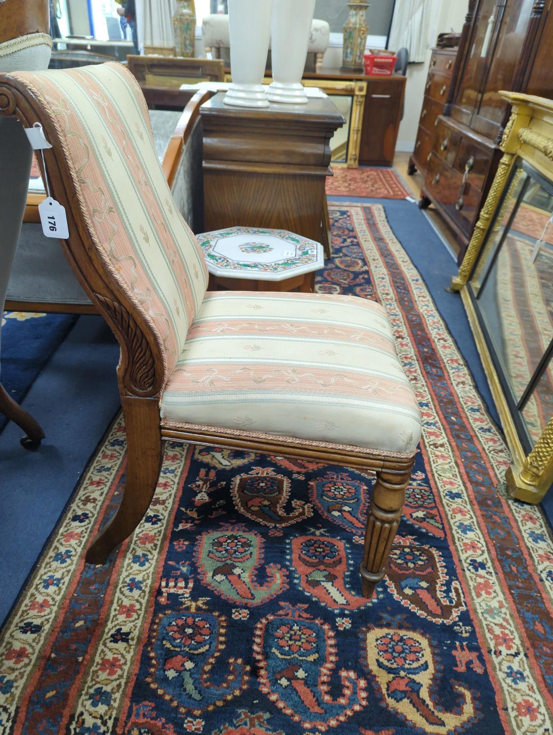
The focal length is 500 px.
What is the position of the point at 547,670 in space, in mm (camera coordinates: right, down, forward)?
(579, 646, 1060)

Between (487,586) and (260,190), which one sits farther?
(260,190)

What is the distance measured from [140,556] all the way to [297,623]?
0.42m

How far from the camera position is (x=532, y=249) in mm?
1863

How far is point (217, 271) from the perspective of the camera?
1590 millimetres

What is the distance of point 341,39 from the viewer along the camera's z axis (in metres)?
5.37

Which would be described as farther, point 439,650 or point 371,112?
point 371,112

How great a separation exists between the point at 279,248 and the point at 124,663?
1325mm

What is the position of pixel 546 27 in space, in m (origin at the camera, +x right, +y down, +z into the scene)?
(1.17, -1.47, 2.15)

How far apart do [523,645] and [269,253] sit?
1.32 meters

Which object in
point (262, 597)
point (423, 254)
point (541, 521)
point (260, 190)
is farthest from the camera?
point (423, 254)

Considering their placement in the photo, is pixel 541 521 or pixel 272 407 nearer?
pixel 272 407

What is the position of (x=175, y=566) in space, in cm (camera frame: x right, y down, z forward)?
(-25, 49, 122)

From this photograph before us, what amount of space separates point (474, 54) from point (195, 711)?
351 cm

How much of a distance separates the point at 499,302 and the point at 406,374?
566 millimetres

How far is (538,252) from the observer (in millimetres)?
1779

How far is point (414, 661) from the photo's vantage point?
106 cm

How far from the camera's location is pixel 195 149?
2.06 metres

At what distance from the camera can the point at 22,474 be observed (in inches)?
56.9

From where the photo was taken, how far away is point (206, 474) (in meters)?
1.51

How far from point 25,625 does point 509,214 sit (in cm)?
232

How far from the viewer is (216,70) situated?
3652mm

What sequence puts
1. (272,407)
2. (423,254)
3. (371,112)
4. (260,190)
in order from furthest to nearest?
(371,112) → (423,254) → (260,190) → (272,407)
